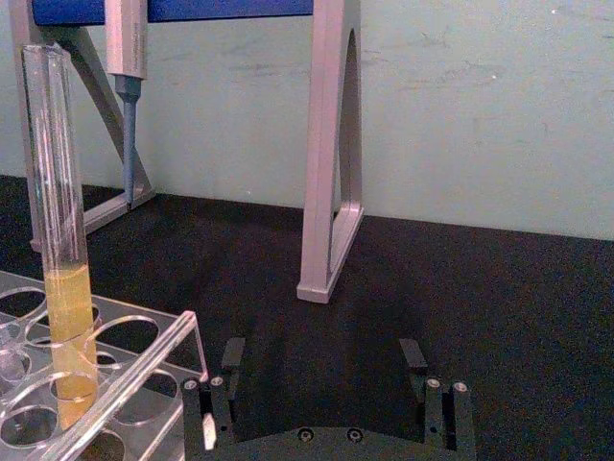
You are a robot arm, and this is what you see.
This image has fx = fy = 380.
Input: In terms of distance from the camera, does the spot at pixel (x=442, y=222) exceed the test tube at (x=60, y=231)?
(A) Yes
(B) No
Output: (A) Yes
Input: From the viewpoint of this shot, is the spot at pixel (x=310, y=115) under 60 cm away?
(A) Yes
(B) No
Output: (A) Yes
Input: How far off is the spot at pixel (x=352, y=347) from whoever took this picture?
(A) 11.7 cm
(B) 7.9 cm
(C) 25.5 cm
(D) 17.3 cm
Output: (C) 25.5 cm
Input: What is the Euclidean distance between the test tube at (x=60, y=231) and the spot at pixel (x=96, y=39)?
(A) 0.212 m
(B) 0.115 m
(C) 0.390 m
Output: (C) 0.390 m
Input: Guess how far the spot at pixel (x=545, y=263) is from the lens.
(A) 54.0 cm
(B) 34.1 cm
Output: (B) 34.1 cm
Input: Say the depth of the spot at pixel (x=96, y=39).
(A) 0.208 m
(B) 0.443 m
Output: (B) 0.443 m
